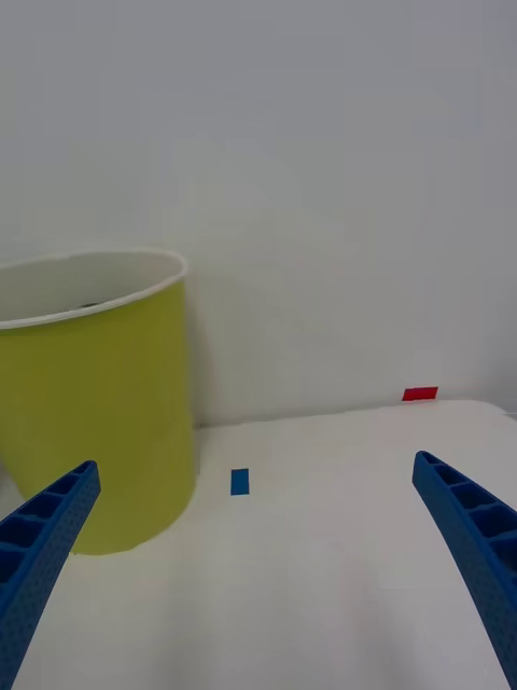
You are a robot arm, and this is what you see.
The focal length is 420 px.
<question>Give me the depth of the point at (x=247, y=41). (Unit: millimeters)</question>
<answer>361</answer>
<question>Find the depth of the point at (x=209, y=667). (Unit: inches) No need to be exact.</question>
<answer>11</answer>
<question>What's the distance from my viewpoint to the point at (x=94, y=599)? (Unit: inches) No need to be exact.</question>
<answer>13</answer>
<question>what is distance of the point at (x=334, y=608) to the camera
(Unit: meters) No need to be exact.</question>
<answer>0.31</answer>
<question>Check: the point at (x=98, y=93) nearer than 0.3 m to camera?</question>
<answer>no</answer>
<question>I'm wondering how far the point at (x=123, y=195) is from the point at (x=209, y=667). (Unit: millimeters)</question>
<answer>397</answer>
